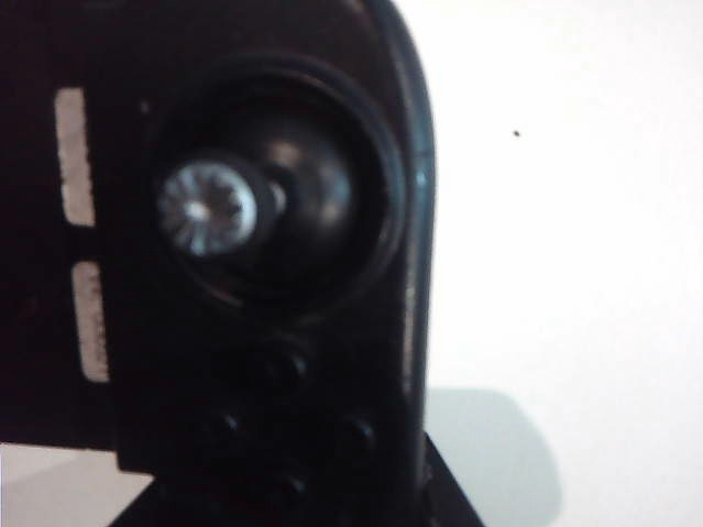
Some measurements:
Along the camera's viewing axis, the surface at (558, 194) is 3.8 inches out.
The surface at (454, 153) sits 3.8 inches from the camera.
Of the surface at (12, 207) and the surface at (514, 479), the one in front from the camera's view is the surface at (12, 207).
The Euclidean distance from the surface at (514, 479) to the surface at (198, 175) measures 3.9 inches.
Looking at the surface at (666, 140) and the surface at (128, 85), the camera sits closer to the surface at (128, 85).
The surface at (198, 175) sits 2.5 inches from the camera.
